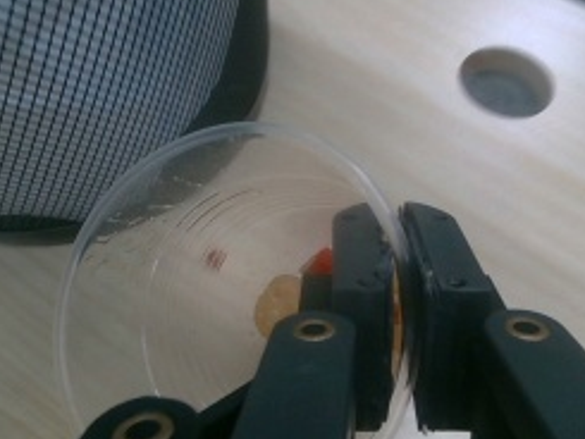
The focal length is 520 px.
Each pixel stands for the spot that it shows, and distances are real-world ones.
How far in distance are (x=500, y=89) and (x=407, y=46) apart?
0.178 ft

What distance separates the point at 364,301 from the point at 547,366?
0.090 ft

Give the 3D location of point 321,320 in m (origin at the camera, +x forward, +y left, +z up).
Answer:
(0.073, -0.004, -0.014)

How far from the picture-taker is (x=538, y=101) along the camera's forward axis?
253 millimetres

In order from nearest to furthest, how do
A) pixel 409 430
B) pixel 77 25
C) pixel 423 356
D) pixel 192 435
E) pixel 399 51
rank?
pixel 192 435 < pixel 423 356 < pixel 77 25 < pixel 409 430 < pixel 399 51

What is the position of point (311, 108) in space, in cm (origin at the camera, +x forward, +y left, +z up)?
(25.4, -1.0, 5.5)

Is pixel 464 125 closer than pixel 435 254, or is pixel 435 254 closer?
pixel 435 254

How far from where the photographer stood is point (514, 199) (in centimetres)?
22.7

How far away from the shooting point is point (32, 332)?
0.682 ft

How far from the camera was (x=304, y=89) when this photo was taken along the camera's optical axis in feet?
0.855

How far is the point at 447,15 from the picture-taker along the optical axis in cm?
28.3

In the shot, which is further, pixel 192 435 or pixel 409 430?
pixel 409 430

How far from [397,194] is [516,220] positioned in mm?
54

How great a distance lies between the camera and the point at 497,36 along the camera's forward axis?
27.4cm

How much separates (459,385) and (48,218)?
0.613ft

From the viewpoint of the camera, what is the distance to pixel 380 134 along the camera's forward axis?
246mm

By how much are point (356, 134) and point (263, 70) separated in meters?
0.055

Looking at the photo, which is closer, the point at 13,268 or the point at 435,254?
the point at 435,254

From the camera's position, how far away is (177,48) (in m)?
0.178

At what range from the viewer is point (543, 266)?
0.212m

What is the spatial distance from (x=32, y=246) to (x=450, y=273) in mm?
196

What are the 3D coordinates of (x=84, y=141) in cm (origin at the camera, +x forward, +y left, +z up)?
(18.3, 7.0, 2.6)

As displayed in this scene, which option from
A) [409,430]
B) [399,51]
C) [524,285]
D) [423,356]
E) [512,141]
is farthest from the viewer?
[399,51]
